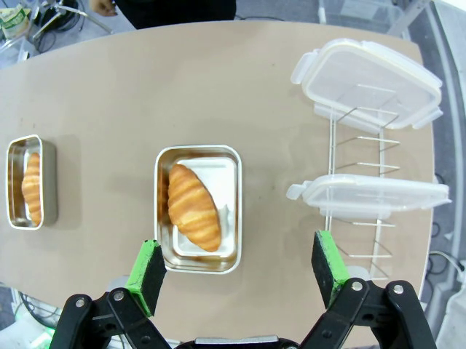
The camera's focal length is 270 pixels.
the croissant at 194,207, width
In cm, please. 7.0 centimetres
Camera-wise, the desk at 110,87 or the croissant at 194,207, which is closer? The croissant
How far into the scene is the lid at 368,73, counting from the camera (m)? 0.283 metres
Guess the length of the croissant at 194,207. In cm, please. 13.2 centimetres
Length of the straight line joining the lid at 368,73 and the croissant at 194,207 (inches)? 11.8 inches
